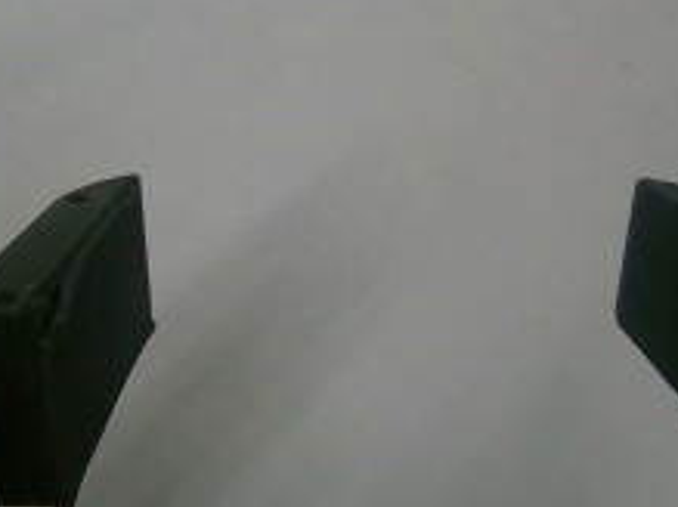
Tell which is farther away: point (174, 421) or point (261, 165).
Point (261, 165), it's more distant.

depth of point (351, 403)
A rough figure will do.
I'd say 15 cm.

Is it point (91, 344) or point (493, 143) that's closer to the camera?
Point (91, 344) is the nearer one.

